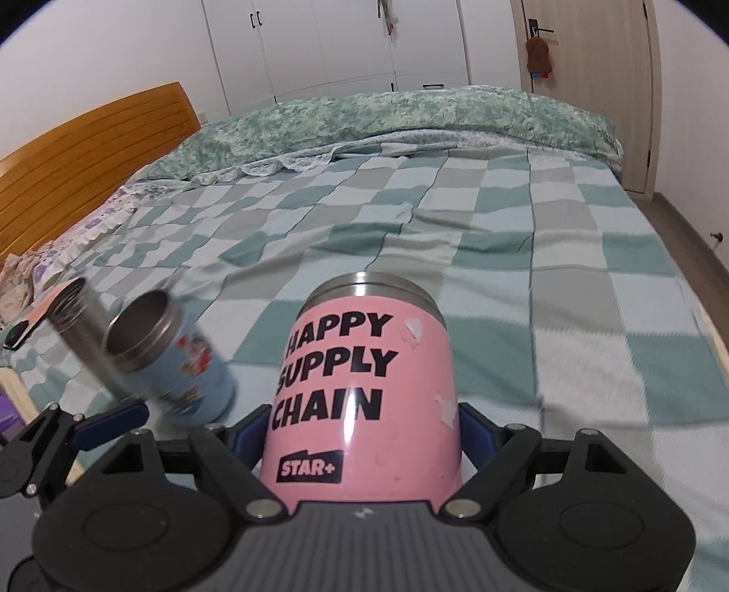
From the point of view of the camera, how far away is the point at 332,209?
1.902 ft

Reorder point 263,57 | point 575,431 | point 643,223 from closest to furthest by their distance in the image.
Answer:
point 575,431 → point 643,223 → point 263,57

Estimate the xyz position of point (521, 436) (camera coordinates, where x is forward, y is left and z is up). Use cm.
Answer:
(8.4, -4.3, -3.0)

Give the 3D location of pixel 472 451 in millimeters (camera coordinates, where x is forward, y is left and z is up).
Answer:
(107, -36, -42)

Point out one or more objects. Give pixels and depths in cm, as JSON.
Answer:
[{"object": "checked bed", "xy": [570, 273], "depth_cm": 32.4}]

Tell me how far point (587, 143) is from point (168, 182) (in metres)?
1.401

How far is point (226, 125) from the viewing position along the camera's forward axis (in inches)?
43.04

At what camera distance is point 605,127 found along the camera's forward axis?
668 millimetres

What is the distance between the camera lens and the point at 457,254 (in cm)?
40.7

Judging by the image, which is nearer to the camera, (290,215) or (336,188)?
(290,215)

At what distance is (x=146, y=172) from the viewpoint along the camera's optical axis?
3.562 ft

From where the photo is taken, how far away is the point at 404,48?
143.5 cm

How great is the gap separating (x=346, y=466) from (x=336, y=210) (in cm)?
54.8

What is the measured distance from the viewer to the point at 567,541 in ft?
0.135

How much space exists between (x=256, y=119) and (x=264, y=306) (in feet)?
3.429

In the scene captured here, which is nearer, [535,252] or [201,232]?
[535,252]

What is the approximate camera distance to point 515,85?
139.6 cm

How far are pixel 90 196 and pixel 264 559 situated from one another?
1.825m
